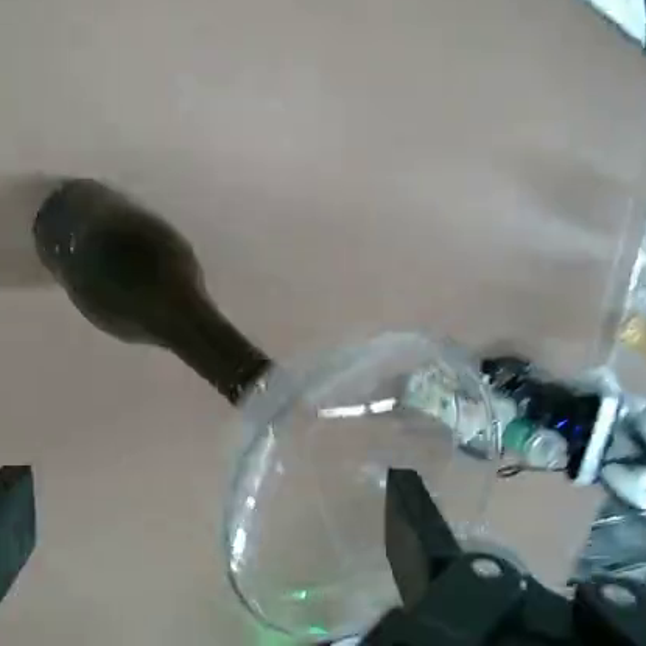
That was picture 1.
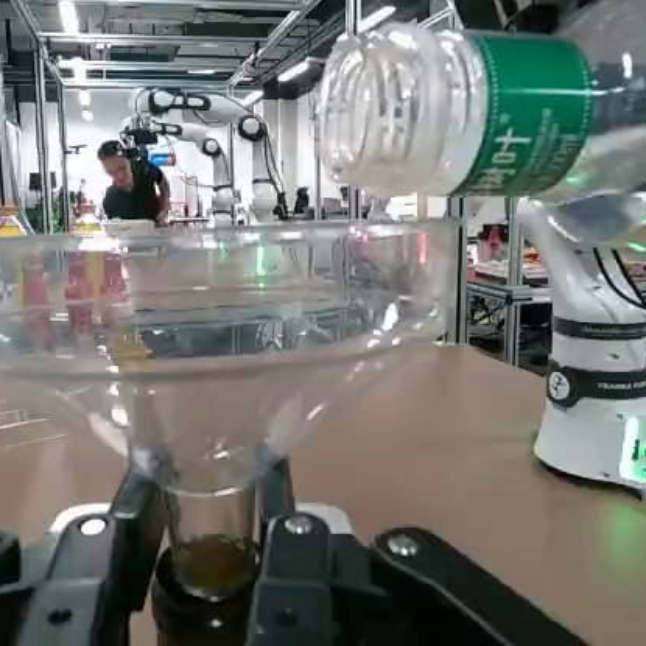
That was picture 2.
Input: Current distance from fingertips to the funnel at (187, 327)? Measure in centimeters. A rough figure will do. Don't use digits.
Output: seven centimetres
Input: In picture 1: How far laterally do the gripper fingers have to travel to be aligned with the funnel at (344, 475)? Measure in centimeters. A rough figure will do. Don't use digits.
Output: right: four centimetres
